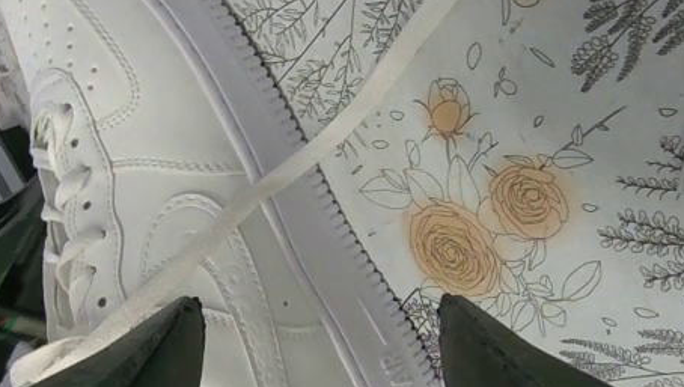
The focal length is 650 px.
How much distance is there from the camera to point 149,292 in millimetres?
239

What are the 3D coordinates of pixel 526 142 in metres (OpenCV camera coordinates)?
(0.056, -0.015, 0.200)

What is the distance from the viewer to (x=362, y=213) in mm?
266

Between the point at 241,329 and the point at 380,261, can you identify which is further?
the point at 380,261

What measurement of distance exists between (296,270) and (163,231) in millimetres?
54

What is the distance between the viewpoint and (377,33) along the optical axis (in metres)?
0.221

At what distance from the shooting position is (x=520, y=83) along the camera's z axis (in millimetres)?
193

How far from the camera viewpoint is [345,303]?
0.255m

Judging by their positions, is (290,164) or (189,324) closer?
(189,324)

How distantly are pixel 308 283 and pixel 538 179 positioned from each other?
9.6cm

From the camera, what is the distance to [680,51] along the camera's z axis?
0.527 feet

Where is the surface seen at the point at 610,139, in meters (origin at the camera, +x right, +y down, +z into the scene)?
(0.074, -0.015, 0.182)

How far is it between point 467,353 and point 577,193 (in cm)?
9.3

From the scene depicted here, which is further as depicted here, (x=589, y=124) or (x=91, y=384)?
(x=589, y=124)

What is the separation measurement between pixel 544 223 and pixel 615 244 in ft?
0.074

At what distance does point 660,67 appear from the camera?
0.165m

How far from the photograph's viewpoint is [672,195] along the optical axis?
0.177 m
